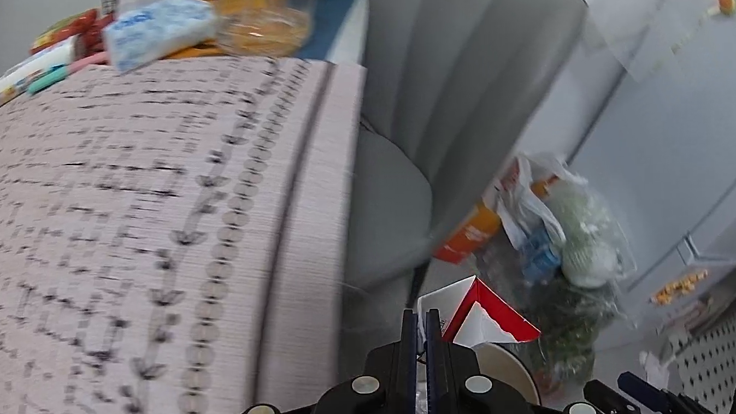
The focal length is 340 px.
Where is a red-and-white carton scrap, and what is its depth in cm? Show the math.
Location: (473, 315)
Edge pixels: (473, 276), (480, 343)
Size in the image = sqrt((480 - 473)^2 + (343 - 276)^2) = 67 px
Real size ≈ 3.0 cm
Distance = focal length * real size / size in the image = 340 * 3.0 / 67 = 15.2 cm
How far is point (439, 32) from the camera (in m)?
0.574
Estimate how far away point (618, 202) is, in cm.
82.9
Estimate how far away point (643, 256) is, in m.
0.730
